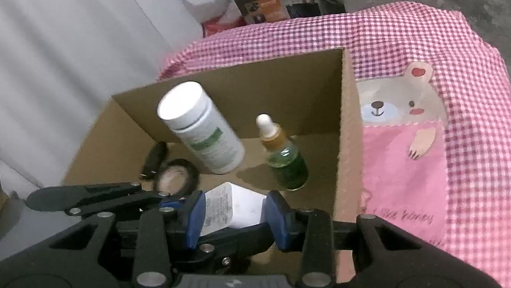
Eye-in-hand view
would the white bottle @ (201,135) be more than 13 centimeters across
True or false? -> false
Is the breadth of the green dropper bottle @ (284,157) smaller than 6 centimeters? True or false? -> true
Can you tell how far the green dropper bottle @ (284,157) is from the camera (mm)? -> ~250 millimeters
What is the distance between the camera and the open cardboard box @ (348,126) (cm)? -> ~18.1 centimeters
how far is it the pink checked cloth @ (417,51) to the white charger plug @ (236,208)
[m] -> ~0.314 meters
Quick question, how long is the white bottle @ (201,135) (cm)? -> ~11.9 centimeters
